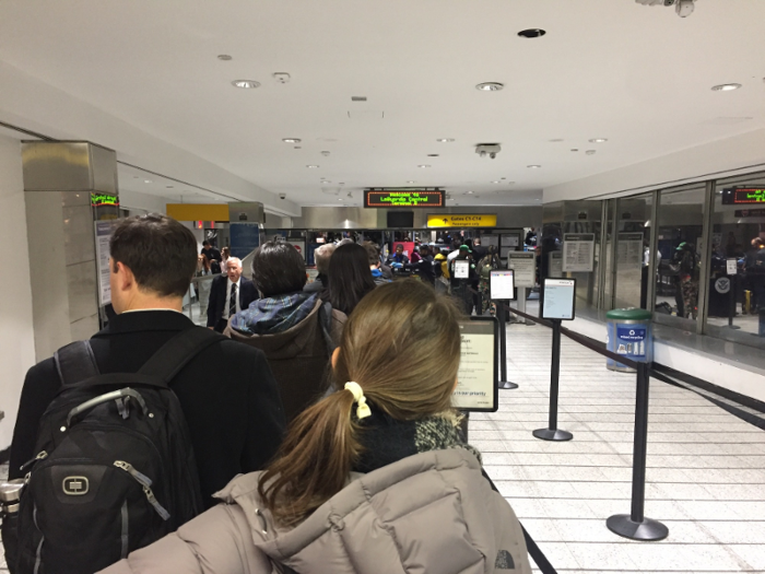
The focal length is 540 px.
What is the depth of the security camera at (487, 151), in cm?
718.2
